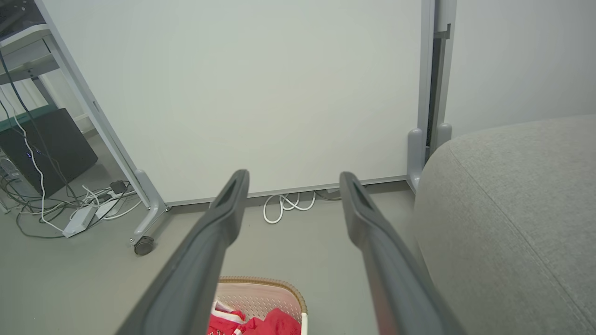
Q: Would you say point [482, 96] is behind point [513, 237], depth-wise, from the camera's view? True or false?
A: true
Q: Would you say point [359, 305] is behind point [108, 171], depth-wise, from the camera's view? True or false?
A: false
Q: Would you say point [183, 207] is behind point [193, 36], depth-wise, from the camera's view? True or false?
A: true
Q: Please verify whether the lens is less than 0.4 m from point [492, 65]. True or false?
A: false
